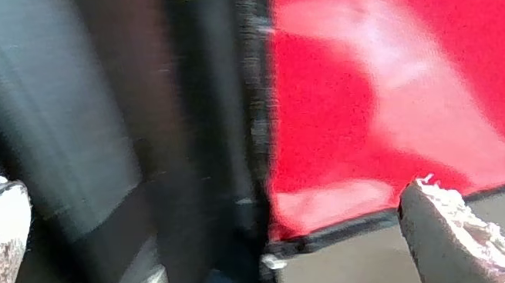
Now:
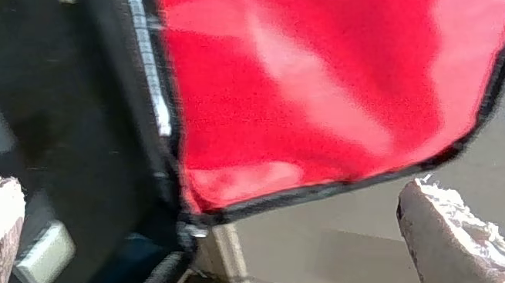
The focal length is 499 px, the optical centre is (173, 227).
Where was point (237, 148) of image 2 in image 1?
[330, 168]
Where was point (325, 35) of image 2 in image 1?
[449, 40]
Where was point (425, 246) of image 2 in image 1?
on the gripper
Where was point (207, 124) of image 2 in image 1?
[302, 142]
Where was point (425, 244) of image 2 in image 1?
on the gripper
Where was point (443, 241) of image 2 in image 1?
on the gripper
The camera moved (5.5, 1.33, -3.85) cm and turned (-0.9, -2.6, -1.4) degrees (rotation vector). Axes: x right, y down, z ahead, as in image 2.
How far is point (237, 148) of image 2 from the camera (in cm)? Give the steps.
In image 1: (330, 168)
Lens distortion: small
Without the rotation = (330, 168) rotated by (0.9, 2.6, 1.4) degrees = (357, 163)
Disparity in x = 357 - 237 = 120 px
Pixels from centre = 357 - 173 = 184 px
Depth = (focal length * move right - pixels from centre * move ahead) / disparity = (499 * 5.5 - 184 * (-3.85)) / 120 = (2744.5 - (-708.4)) / 120 = 3452.9 / 120 = 28.8 cm
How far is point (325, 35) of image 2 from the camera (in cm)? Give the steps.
In image 1: (449, 40)
Lens distortion: small
Without the rotation = (449, 40) rotated by (0.9, 2.6, 1.4) degrees = (486, 33)
Disparity in x = 486 - 325 = 161 px
Pixels from centre = 486 - 173 = 313 px
Depth = (focal length * move right - pixels from centre * move ahead) / disparity = (499 * 5.5 - 313 * (-3.85)) / 161 = (2744.5 - (-1205.05)) / 161 = 3949.55 / 161 = 24.5 cm
